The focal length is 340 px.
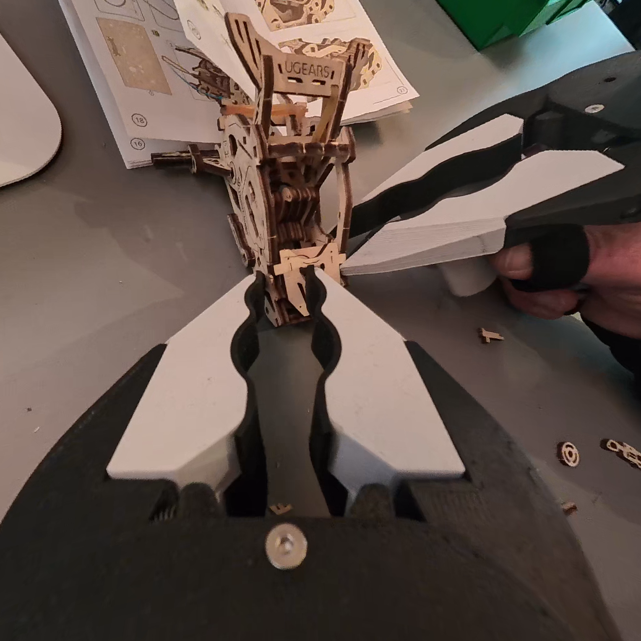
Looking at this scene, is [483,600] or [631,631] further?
[631,631]

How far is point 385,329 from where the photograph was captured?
10.2 centimetres

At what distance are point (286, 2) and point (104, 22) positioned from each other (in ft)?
0.37

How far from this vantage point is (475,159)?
0.522 feet

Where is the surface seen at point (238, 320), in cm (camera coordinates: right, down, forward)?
(-2.6, 0.0, 10.1)

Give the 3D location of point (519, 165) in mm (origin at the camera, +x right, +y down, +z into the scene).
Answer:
(77, -62, 142)

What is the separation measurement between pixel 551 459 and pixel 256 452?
0.17 metres

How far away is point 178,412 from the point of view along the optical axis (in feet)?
0.23

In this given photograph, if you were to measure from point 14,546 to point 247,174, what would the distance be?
12.8cm

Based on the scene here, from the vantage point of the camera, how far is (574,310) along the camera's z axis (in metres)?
0.20

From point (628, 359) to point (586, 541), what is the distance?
0.359 ft

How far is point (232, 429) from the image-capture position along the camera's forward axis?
69mm

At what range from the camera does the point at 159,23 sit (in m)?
0.16

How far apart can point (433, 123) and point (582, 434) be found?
0.748ft

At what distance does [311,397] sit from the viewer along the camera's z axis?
0.519 ft

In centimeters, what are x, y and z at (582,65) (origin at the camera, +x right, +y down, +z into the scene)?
(27.2, -27.1, 38.1)

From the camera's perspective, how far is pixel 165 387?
77 mm

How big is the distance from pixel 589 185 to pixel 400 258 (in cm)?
6.5

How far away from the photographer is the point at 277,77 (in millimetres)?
116
